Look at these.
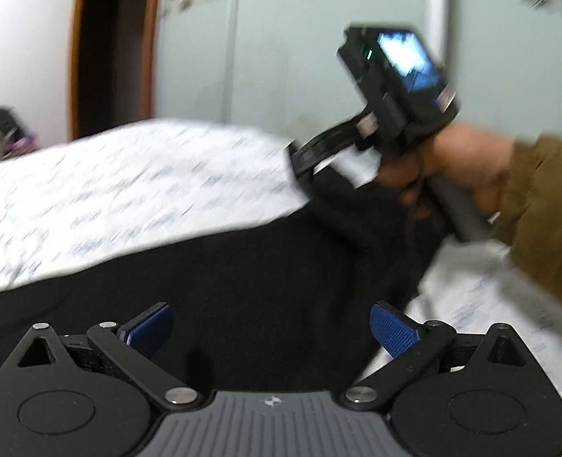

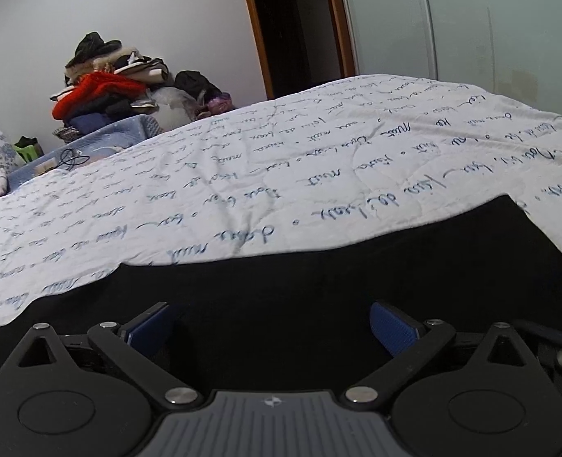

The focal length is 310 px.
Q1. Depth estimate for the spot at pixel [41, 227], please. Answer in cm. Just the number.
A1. 36

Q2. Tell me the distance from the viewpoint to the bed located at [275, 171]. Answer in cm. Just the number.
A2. 33

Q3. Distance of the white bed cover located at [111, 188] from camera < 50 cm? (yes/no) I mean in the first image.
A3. Yes.

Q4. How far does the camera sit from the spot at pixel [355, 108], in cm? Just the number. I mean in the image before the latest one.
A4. 72

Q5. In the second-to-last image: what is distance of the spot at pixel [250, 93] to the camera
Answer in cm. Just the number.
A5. 98

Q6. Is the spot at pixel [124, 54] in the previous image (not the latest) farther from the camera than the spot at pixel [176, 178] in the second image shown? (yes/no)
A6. Yes.

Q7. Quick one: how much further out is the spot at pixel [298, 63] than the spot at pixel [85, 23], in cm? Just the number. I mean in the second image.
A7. 196

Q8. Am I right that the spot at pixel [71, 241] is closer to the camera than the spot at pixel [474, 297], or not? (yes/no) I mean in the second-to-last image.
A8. No.

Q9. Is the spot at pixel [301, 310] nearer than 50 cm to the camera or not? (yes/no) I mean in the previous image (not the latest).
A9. Yes.

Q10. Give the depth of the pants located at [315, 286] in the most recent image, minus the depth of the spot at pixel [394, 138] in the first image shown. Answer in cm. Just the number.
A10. -3

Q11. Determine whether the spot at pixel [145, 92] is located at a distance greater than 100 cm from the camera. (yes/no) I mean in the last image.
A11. Yes.

